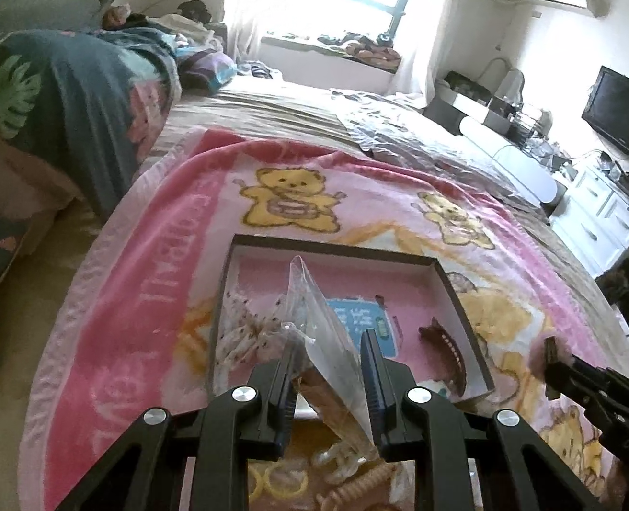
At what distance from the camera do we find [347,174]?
2.139 ft

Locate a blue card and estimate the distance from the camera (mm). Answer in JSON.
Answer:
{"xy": [355, 317], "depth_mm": 349}

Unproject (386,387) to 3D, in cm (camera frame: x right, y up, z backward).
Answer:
(2.1, -3.9, -7.9)

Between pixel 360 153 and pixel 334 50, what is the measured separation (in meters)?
2.170

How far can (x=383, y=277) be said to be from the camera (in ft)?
1.376

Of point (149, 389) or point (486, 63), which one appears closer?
point (149, 389)

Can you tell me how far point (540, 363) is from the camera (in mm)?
151

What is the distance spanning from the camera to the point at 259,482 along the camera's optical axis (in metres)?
0.182

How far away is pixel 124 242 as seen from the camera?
349 mm

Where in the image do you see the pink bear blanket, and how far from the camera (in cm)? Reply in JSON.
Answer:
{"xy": [139, 269], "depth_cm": 33.1}

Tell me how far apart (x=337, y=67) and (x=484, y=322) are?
2.710 meters

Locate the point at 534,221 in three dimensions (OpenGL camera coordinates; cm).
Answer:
(77.5, 12.9, -83.1)

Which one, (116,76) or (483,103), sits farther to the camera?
(483,103)

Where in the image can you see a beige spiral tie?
(355,488)

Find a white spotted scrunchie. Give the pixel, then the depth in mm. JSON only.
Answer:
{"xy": [240, 333], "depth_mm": 270}

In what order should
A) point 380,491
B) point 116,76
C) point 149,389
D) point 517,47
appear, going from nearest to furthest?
point 380,491, point 149,389, point 116,76, point 517,47

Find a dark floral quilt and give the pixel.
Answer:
(67,102)

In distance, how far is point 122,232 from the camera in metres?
0.350

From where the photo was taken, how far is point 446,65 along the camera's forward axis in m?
2.266

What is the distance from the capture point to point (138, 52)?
1.266 ft

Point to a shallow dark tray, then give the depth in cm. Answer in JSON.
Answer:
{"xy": [419, 303], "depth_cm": 39.6}

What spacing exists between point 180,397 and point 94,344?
0.391ft

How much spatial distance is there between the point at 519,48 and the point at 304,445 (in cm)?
323.4
